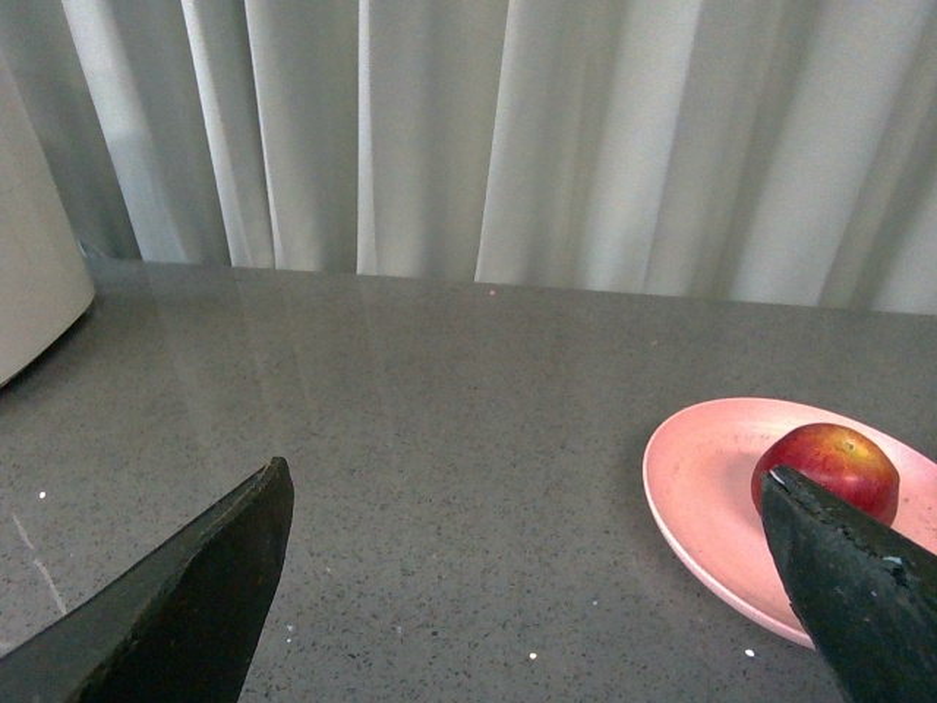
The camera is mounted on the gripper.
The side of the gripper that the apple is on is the right.
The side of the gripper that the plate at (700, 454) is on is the right.
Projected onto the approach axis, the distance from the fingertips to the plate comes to 28.6 centimeters.
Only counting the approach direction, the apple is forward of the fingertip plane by 20.6 centimeters.
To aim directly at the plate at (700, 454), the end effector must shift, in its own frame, down.
